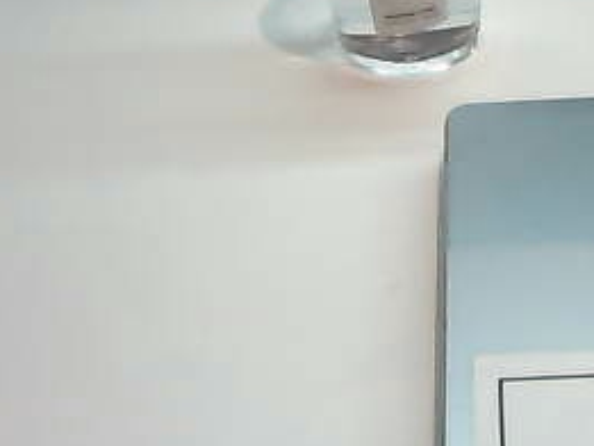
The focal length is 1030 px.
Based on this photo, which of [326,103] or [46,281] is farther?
[326,103]

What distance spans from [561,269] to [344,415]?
0.249 feet

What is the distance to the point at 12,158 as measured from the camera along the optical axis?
43.3 cm

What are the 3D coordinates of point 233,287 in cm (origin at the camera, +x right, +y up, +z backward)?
(-2.0, -2.1, -34.9)

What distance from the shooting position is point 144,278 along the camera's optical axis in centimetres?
36.0

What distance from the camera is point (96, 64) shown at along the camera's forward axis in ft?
1.604

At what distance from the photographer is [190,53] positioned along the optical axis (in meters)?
0.488

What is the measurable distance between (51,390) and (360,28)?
0.196 m

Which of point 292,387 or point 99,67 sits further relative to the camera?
point 99,67

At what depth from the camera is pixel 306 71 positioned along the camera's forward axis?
0.459 m

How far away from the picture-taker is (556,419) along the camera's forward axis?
260mm

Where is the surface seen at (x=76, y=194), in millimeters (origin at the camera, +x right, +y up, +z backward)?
(-81, 11, -407)

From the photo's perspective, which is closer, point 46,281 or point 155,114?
point 46,281

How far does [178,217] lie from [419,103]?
0.111m

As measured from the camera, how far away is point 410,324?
12.66 inches

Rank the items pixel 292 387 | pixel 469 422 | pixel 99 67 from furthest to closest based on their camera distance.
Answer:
pixel 99 67 → pixel 292 387 → pixel 469 422

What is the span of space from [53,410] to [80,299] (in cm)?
4.7

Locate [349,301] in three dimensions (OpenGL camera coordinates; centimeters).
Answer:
(1.7, -2.5, -33.5)

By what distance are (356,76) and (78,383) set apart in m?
0.188

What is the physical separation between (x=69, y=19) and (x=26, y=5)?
0.109 feet

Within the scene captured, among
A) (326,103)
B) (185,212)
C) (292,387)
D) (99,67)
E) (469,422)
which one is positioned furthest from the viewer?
(99,67)

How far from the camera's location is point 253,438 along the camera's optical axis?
0.297 m

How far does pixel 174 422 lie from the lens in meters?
0.307
